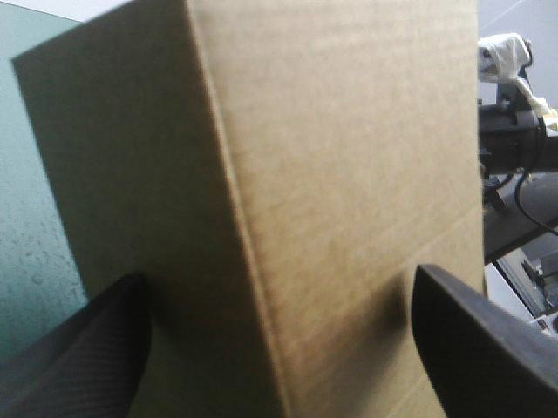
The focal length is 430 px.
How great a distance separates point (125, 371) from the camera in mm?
102

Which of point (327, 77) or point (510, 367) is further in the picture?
point (327, 77)

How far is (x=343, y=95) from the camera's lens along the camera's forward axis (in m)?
0.107

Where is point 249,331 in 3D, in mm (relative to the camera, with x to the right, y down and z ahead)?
(-6, 32, 96)

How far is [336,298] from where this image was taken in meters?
0.109

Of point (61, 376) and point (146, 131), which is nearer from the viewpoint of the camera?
point (61, 376)

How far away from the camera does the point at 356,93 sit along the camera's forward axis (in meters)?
0.110

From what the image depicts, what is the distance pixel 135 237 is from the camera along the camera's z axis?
11.7cm

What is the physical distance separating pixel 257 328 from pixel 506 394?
48 mm

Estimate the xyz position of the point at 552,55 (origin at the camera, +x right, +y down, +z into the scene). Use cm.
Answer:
(126.9, -60.9, 199.7)

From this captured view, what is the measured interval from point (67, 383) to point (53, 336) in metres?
0.012

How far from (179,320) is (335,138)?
0.205 ft

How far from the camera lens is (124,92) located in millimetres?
99

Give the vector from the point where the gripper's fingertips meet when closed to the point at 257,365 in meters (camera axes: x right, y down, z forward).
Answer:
(-0.006, 0.009, -0.022)

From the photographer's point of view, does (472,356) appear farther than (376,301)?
No

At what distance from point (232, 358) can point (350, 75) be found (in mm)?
75

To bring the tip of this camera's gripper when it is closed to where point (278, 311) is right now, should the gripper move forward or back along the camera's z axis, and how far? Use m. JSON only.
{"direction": "back", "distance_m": 0.025}

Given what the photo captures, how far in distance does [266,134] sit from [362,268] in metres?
0.049

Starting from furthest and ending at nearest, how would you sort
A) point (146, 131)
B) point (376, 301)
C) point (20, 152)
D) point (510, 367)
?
point (20, 152) → point (376, 301) → point (146, 131) → point (510, 367)

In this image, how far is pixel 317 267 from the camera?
0.103 metres

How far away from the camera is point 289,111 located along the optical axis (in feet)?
0.310

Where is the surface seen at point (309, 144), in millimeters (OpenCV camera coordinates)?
(8, -10, 99)

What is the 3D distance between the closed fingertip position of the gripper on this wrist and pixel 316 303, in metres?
0.019

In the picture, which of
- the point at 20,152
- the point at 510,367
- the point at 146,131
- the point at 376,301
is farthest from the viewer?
the point at 20,152

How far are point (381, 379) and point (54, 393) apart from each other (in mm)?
88

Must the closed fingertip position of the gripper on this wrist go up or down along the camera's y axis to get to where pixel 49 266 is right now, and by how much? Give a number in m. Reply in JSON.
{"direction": "down", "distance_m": 0.039}

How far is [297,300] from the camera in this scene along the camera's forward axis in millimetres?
99
